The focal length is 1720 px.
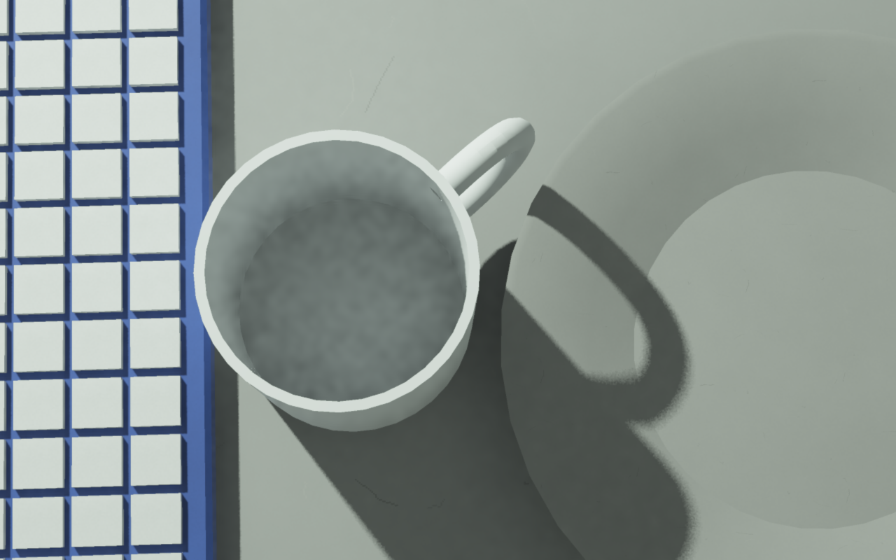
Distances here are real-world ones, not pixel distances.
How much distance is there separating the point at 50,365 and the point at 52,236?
1.69 inches

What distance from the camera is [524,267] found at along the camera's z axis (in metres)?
0.56

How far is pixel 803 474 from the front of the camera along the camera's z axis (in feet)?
1.87

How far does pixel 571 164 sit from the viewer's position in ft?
1.87

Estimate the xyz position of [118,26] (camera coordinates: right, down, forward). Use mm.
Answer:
(-110, -85, 578)

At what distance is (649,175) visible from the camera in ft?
1.90

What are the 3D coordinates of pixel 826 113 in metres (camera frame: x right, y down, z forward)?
(0.128, -0.056, 0.581)

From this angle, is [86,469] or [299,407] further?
[86,469]

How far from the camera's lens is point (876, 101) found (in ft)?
1.90

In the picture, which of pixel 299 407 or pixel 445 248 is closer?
pixel 299 407

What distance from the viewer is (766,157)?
584mm

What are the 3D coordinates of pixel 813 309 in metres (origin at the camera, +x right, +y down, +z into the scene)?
(0.123, 0.010, 0.578)

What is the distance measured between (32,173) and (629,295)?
203mm

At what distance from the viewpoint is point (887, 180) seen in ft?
1.92

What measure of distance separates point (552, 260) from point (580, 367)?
0.04 metres

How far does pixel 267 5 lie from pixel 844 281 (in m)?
0.22

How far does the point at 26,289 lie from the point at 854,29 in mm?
295

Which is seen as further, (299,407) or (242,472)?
(242,472)

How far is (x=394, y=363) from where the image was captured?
1.886 feet

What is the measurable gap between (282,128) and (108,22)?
0.07 metres

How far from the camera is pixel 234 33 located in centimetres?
59.5
